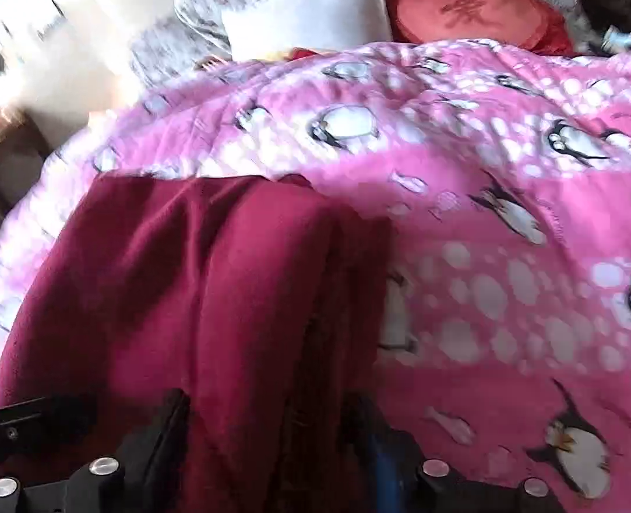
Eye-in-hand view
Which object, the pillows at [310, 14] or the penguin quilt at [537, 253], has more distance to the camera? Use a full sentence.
Looking at the pillows at [310, 14] and the penguin quilt at [537, 253], the one further back is the pillows.
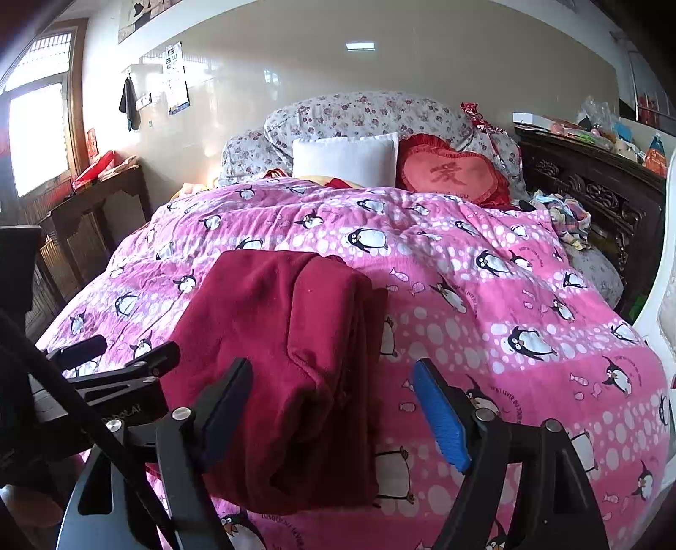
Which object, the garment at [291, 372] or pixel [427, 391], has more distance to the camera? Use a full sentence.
Looking at the garment at [291, 372] and pixel [427, 391], the one further back is the garment at [291, 372].
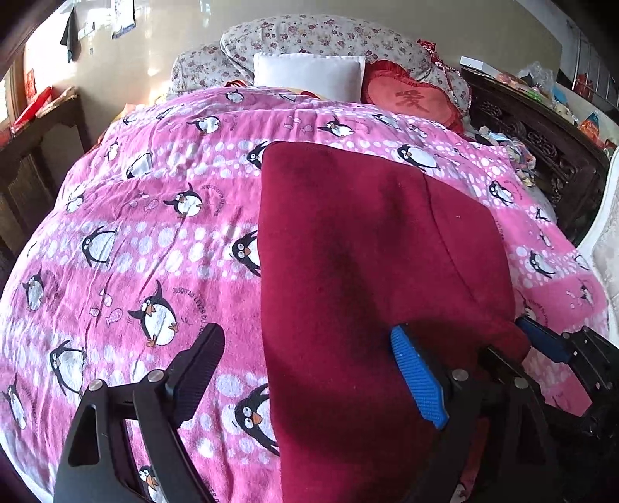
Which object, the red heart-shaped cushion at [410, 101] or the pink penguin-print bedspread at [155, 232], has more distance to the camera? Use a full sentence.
Looking at the red heart-shaped cushion at [410, 101] and the pink penguin-print bedspread at [155, 232], the one further back is the red heart-shaped cushion.
